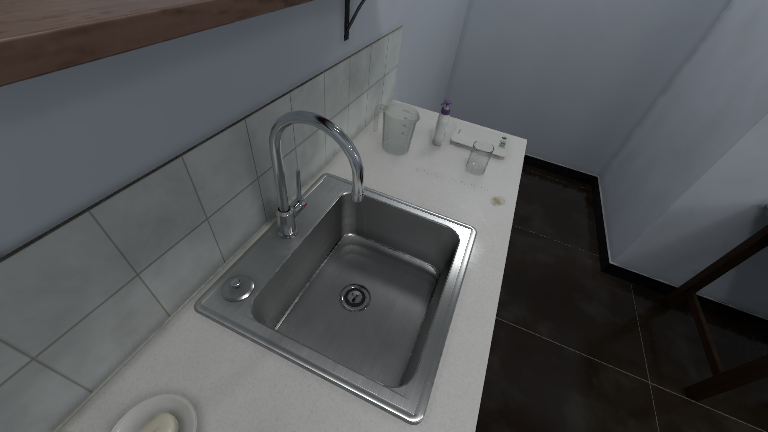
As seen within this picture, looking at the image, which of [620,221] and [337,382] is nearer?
[337,382]

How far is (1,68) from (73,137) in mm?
269

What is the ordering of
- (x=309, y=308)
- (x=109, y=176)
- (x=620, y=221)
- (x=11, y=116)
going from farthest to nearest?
(x=620, y=221)
(x=309, y=308)
(x=109, y=176)
(x=11, y=116)

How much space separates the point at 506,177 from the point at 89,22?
3.610 feet

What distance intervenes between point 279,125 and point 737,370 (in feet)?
6.786

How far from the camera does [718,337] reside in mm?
1808

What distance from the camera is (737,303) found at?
1840 mm

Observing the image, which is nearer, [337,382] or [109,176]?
[109,176]

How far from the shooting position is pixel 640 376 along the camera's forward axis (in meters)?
1.592

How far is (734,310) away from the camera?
6.111ft

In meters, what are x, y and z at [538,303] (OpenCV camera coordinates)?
(0.903, 0.511, 1.832)

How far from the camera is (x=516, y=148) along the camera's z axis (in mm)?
1259

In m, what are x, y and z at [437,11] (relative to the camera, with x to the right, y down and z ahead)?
(0.278, -1.063, 1.629)

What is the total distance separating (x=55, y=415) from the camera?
1.565ft

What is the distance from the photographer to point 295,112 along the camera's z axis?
55.5 centimetres

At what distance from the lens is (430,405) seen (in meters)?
0.571

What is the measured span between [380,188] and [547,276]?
151.6 cm

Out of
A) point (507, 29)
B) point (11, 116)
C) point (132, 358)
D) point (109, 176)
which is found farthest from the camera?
point (507, 29)

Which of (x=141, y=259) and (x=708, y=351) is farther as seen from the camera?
(x=708, y=351)

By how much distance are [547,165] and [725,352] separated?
5.474 ft

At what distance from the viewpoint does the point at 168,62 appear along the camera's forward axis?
17.83 inches

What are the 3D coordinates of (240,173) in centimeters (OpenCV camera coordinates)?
(-30.5, -9.0, 66.7)

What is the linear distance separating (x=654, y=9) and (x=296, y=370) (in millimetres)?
2775
